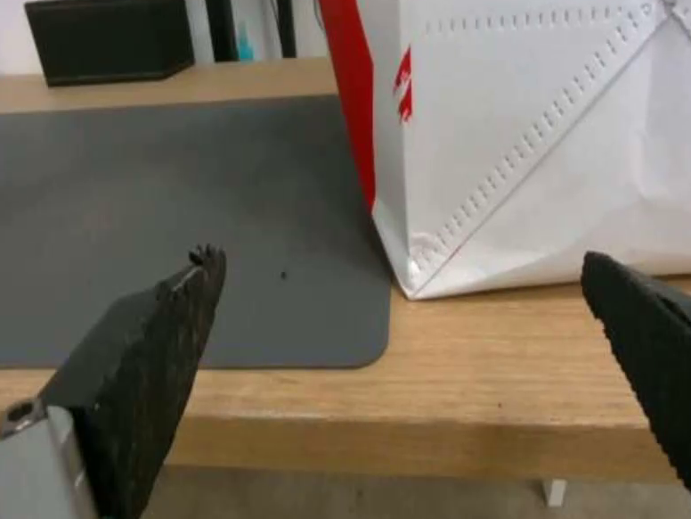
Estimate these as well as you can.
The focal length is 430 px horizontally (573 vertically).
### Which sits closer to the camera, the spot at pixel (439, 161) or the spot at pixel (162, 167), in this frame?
spot at pixel (439, 161)

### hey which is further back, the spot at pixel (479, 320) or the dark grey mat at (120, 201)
dark grey mat at (120, 201)

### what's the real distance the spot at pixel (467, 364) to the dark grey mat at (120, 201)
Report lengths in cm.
29.7

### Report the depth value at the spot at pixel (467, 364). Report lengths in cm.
19.8

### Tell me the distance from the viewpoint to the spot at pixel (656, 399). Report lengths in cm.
9.2

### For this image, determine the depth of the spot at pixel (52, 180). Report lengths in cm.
41.0

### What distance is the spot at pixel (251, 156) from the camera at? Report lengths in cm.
41.1

